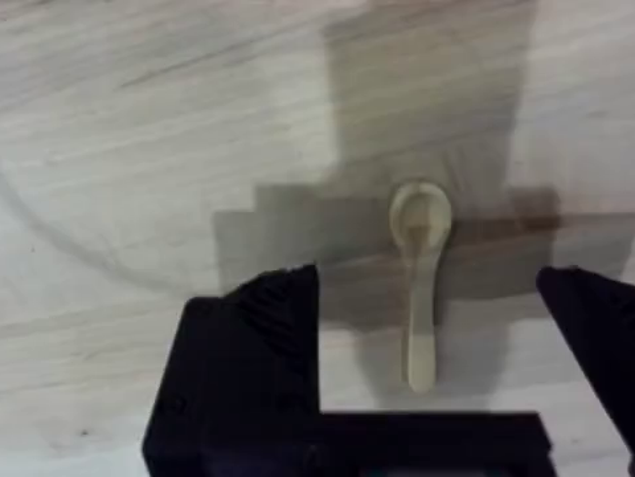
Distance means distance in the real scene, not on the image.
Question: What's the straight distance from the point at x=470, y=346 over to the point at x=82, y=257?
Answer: 18.4 cm

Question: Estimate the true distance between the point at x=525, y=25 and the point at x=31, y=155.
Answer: 19.1 cm

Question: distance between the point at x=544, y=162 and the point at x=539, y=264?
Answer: 4.8 cm

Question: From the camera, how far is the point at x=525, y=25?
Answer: 16.9 cm

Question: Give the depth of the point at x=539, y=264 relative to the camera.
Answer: 21.4 cm

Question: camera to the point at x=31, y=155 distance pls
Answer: 18.9 cm

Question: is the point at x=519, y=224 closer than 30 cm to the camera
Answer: Yep

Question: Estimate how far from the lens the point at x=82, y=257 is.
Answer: 21.0 cm

